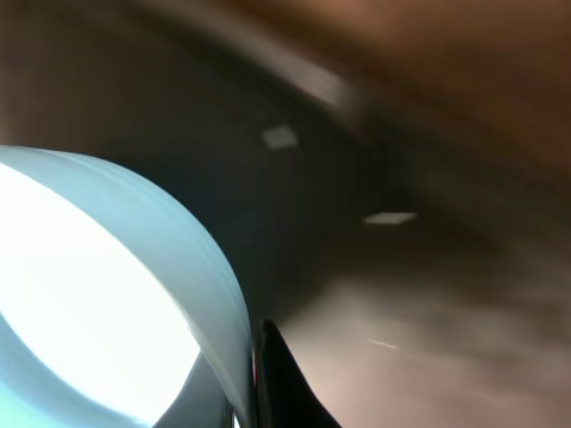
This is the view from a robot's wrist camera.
depth of point (261, 119)
In mm, please.
=> Along the camera's viewing axis, point (261, 119) is 104 millimetres out.
Does the gap between the lens and point (287, 367) exceed 200 millimetres? Reply YES or NO.
=> NO
Estimate the true distance between point (287, 367) and point (261, 119). In mm, please.
=> The real-world distance between point (287, 367) and point (261, 119) is approximately 63 millimetres.
50 millimetres: is point (308, 87) farther than that from the camera? Reply YES or NO.
=> YES
So how far is point (432, 371) from point (174, 31), in mm?
=> Point (432, 371) and point (174, 31) are 119 millimetres apart.
distance from camera to point (174, 31), in mm?
=> In camera coordinates, point (174, 31) has a depth of 102 millimetres.
